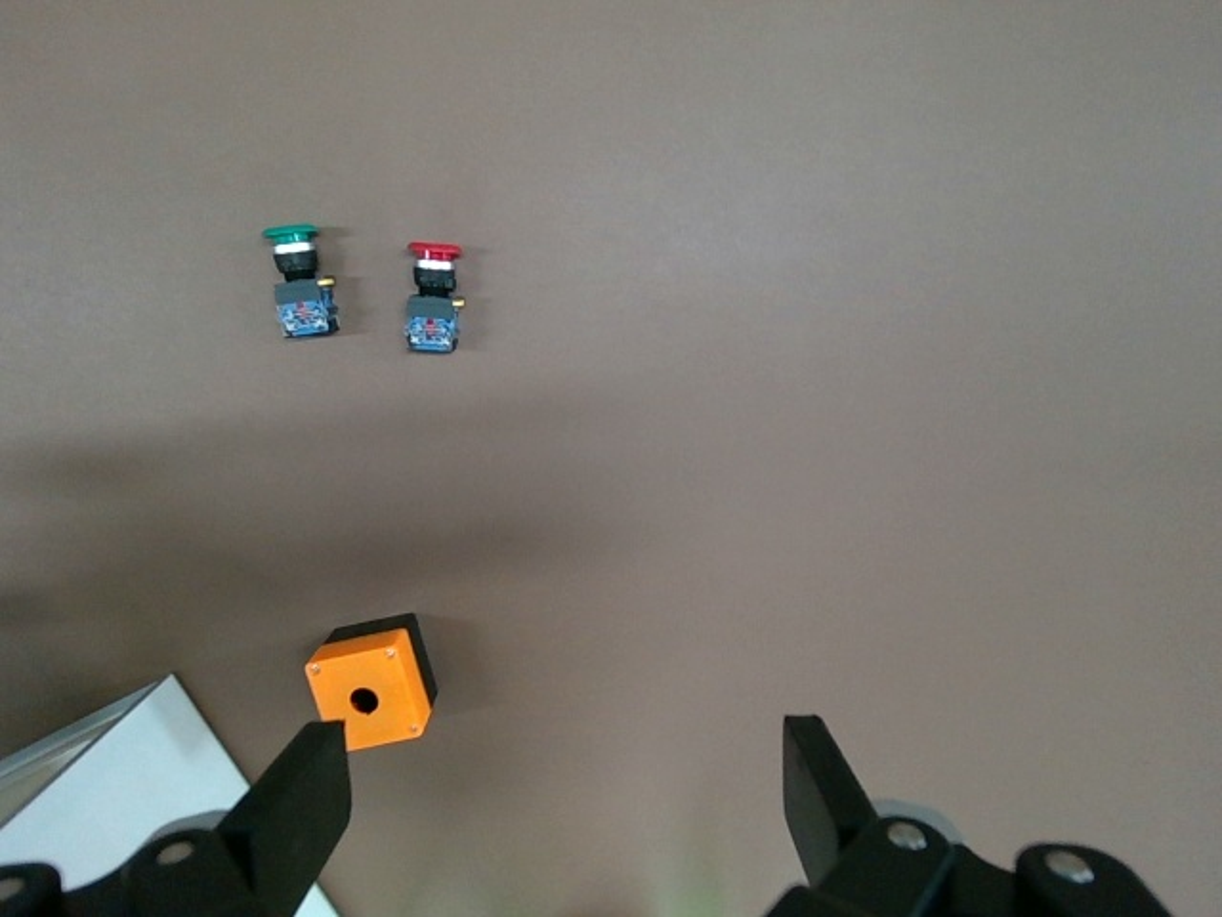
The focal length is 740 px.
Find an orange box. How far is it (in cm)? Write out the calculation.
Pixel: (371, 673)
Endpoints: (359, 625), (383, 743)
Size in the image = sqrt((383 - 359)^2 + (743 - 625)^2) = 120 px
Physical size: about 9.5 cm
Depth = focal length * physical size / size in the image = 740 * 9.5 / 120 = 58.6 cm
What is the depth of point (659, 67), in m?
0.532
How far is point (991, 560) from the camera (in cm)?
62.0
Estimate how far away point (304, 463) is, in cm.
58.7
